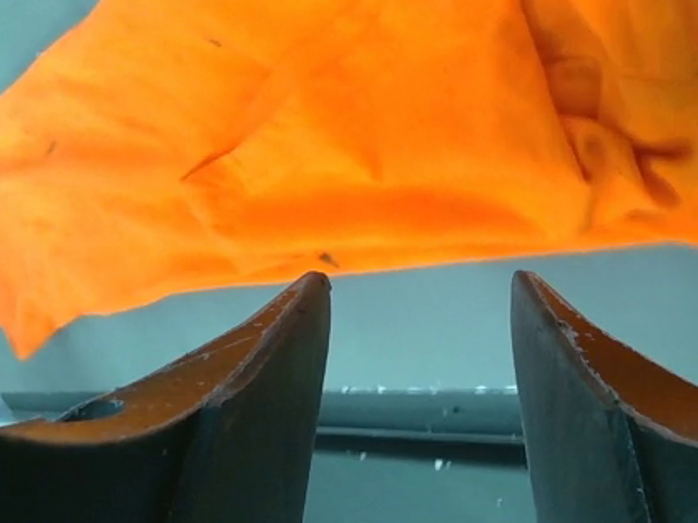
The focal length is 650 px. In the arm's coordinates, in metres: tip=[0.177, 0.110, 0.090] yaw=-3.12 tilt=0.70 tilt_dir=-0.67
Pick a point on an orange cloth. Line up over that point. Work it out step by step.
Orange cloth: pixel (474, 24)
Going straight down, the gripper lands at: (523, 196)
Offset right in the image ≈ -0.022 m
Offset up in the image ≈ 0.046 m
Image right, in the arm's axes = (cos(yaw), sin(yaw)) = (cos(-3.12), sin(-3.12)) = (-1.000, -0.022)
Image up, in the arm's axes = (-sin(yaw), cos(yaw)) = (0.022, -1.000)
Move = offset right * image right + offset up * image up = -0.022 * (-1.000, -0.022) + 0.046 * (0.022, -1.000) = (0.023, -0.046) m
New position = tip + move = (0.177, 0.110) + (0.023, -0.046) = (0.200, 0.064) m
Distance to move = sqrt(0.023^2 + (-0.046)^2) = 0.051 m
Lined up before the move (within 0.02 m)? 0.051 >= 0.02, so no
